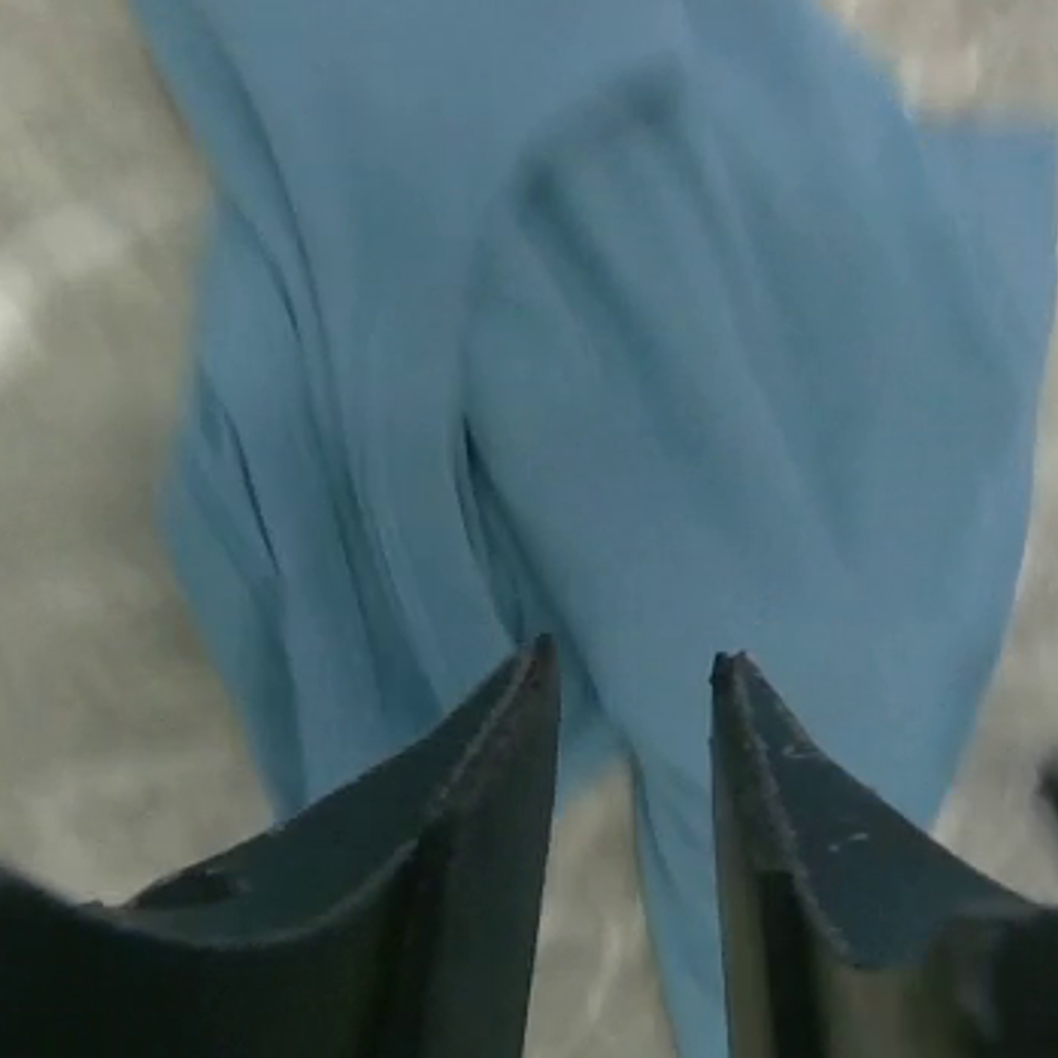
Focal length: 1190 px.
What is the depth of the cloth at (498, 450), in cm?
29.5
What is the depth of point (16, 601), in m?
0.24
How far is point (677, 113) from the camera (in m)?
0.28
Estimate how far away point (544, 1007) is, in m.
0.32
